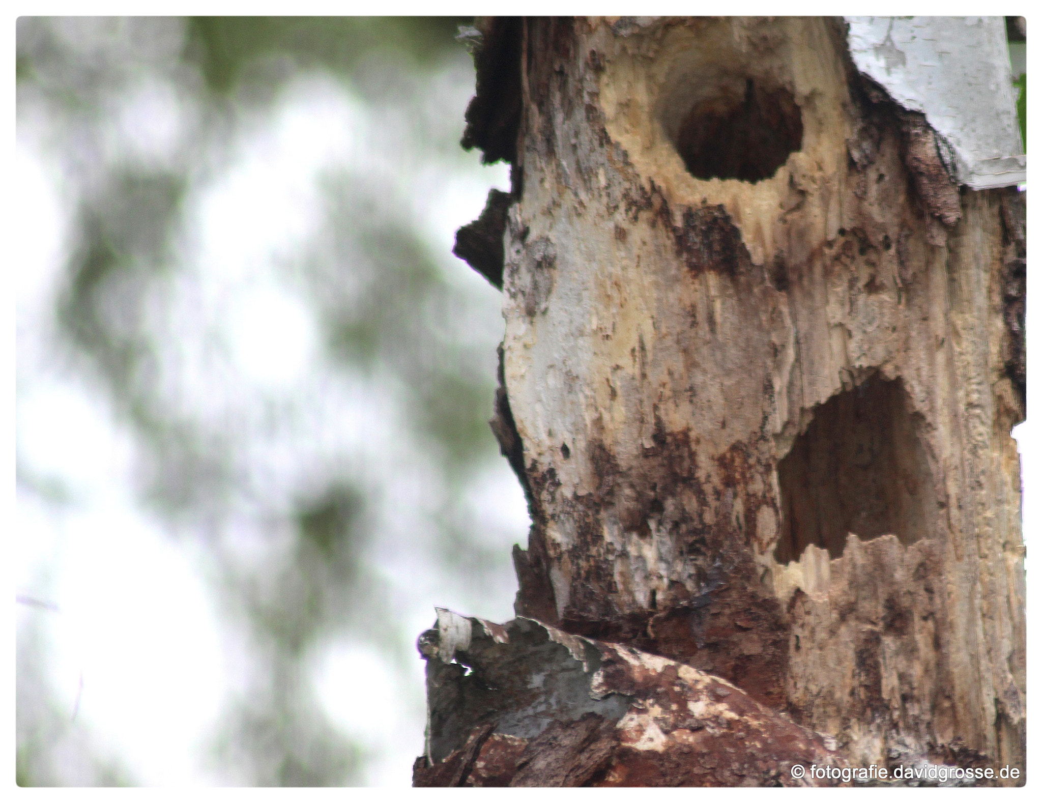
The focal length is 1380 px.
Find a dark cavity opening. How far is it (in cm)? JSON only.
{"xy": [856, 474], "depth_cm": 53.0}
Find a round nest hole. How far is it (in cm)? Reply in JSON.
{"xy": [741, 133], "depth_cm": 57.9}
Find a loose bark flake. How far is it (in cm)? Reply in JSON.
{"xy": [595, 718], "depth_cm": 45.9}
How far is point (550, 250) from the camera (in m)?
0.53
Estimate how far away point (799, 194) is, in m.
0.52
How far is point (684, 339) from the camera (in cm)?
50.9
